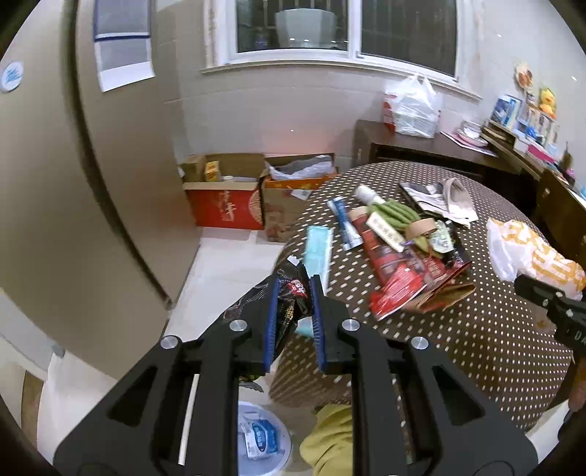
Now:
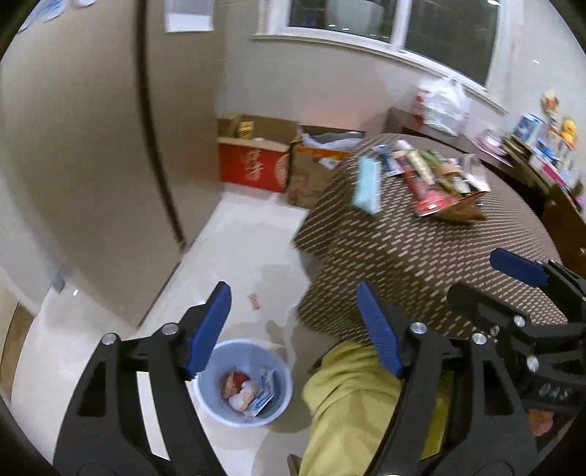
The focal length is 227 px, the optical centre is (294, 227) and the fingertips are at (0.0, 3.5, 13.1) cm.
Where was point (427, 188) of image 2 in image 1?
[395, 263]
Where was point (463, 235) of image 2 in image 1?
[442, 319]
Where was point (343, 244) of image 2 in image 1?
[291, 356]
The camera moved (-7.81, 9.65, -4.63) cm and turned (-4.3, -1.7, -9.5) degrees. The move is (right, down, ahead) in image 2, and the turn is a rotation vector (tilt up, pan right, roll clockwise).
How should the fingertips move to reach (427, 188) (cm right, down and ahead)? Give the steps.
Same point in image 1: (395, 263)
Lens distortion: too large to triangulate
Depth: about 28.4 cm
Right of the camera: about 19.2 cm
Down from the camera: about -5.6 cm
From the fingertips = (right, down, depth) - fingertips = (19.2, -5.6, 28.4) - (0.0, 3.5, 13.1) = (19.2, -9.1, 15.3) cm
If I closed now, would that point be between the fingertips? no
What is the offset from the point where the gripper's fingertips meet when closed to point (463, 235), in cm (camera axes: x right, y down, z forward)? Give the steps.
Same point in image 1: (442, 319)
Lens distortion: too large to triangulate
Depth: about 24.0 cm
Right of the camera: about 22.4 cm
Down from the camera: about 1.1 cm
From the fingertips = (right, down, depth) - fingertips = (22.4, 1.1, 24.0) - (0.0, 3.5, 13.1) = (22.4, -2.4, 10.9) cm
If I closed now, would that point be between the fingertips? no
